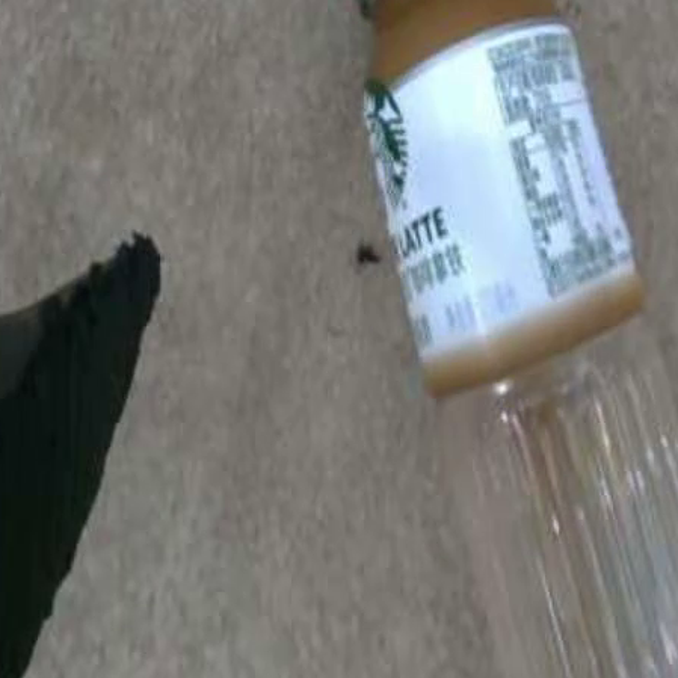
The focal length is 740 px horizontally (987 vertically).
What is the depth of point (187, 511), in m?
0.203
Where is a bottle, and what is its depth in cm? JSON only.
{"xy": [493, 89], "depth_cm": 15.7}
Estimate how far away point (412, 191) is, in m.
0.165
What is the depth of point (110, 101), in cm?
20.8
